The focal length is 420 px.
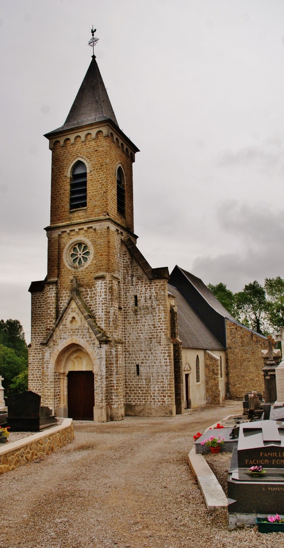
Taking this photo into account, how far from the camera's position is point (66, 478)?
8109 mm

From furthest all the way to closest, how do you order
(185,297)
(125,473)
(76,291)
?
(185,297)
(76,291)
(125,473)

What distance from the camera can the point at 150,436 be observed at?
43.5 ft

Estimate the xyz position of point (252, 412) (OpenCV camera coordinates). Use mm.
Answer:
(3395, 4252, 12898)

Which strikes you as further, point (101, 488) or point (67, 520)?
point (101, 488)

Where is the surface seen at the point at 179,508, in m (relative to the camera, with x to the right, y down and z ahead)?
(0.55, 3.42, 6.10)

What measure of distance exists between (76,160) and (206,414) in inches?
536

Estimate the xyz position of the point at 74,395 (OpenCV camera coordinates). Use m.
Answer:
(-3.04, 5.45, 18.77)

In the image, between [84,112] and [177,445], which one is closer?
[177,445]

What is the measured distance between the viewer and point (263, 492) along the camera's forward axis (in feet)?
17.7

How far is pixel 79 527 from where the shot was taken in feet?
18.3

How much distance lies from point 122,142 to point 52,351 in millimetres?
11145

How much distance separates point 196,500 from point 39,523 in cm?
232

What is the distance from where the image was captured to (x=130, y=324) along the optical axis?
19.6 metres

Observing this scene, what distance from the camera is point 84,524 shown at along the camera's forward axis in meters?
5.68

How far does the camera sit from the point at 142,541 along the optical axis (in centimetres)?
505

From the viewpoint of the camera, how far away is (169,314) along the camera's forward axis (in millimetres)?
19922

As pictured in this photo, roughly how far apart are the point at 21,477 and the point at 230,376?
75.7 feet

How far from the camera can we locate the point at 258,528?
514 cm

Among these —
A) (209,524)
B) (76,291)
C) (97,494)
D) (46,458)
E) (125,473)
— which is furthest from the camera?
(76,291)

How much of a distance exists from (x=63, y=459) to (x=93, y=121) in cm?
1578

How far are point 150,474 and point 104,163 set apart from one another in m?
15.0

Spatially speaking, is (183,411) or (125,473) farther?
(183,411)
